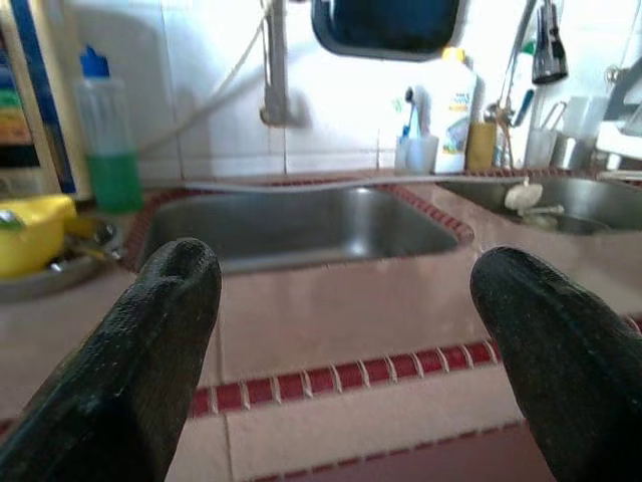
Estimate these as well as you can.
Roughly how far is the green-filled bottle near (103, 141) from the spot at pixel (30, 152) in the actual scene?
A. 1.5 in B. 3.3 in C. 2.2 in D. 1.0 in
B.
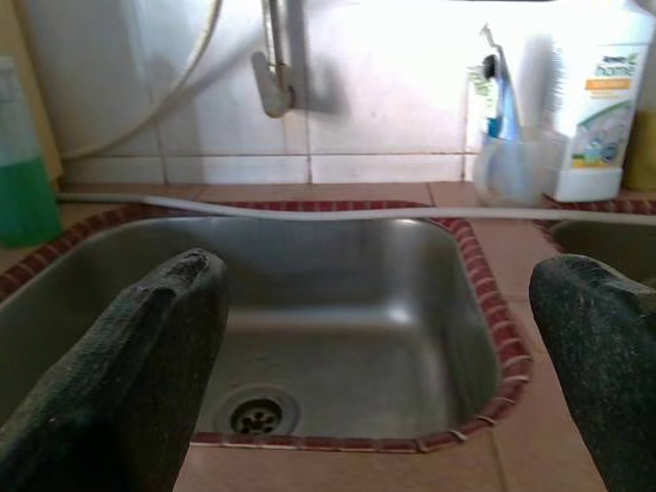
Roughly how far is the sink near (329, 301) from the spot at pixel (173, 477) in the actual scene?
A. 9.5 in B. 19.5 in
B.
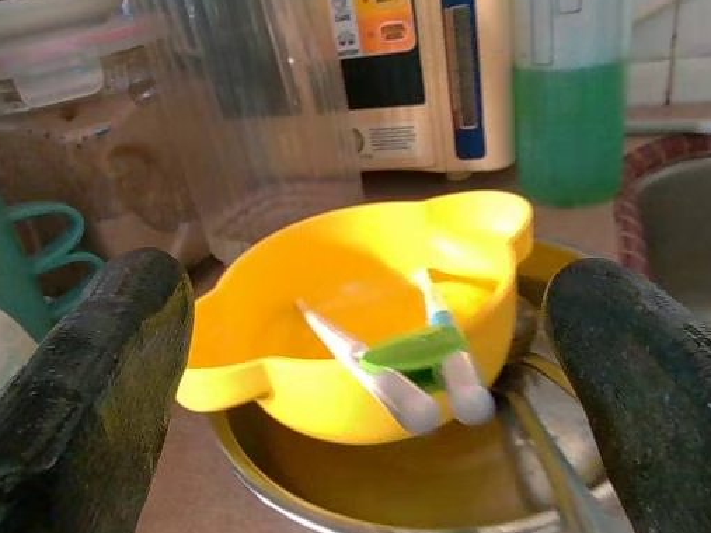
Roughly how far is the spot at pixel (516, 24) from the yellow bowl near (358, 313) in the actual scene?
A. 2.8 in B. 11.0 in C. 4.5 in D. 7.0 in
D.
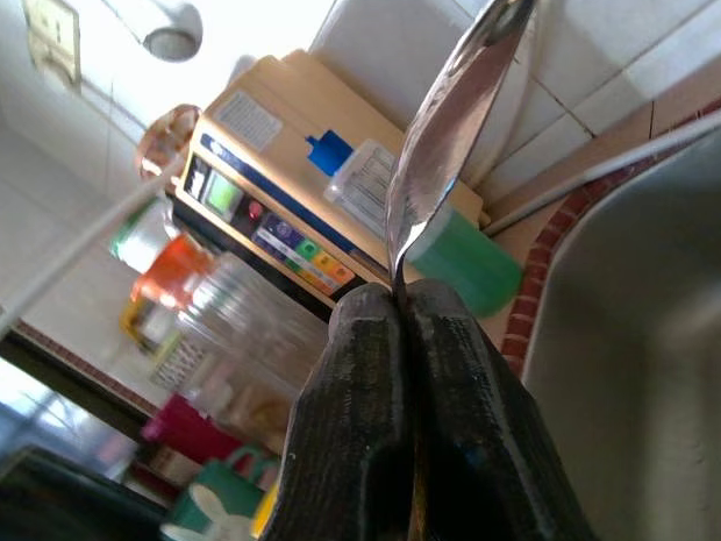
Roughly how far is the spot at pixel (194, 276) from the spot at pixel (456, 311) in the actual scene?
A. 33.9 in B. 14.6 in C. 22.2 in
B.
